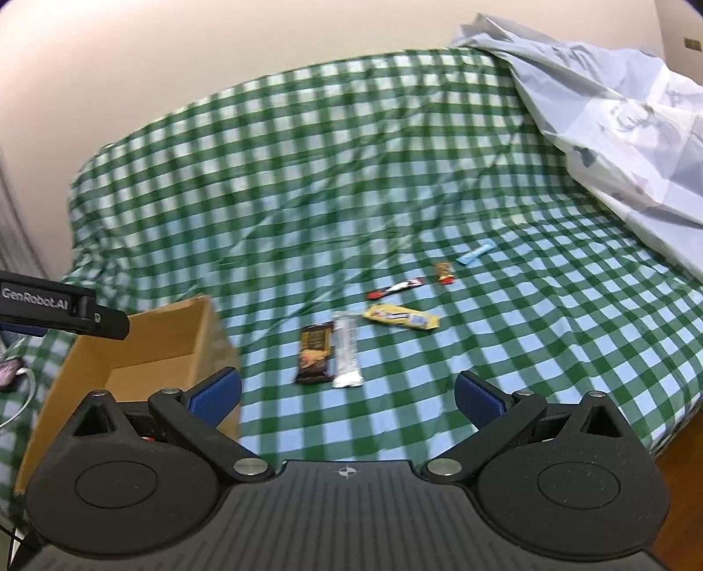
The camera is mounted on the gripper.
What distance separates the silver-white bar seen at (345, 353) from the camera? (Unit: m) Return JSON.
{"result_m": 0.477}
Check whether the distance from the camera to the dark brown bar seen at (315, 351) exceeds 0.3 m. Return JSON.
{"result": true}
The light blue wrapper seen at (473, 254) vs the yellow bar seen at (401, 316): is the first one nearer the camera? Return JSON.
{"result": false}
Would you say the red-and-black bar seen at (396, 288) or pixel (154, 98) is farther from the camera? Return JSON.
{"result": "pixel (154, 98)"}
For this image, determine the depth of the small orange candy seen at (444, 272). (Unit: m) Return JSON.
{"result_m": 0.589}
What depth does the camera see pixel (215, 172) at? (Unit: m) Return JSON.
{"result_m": 0.652}
So is pixel (91, 173) further from the camera than 0.3 m, would you say? Return JSON.
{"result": true}
What distance separates pixel (335, 531) from the camera? (Unit: m) Return JSON.
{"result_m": 0.041}
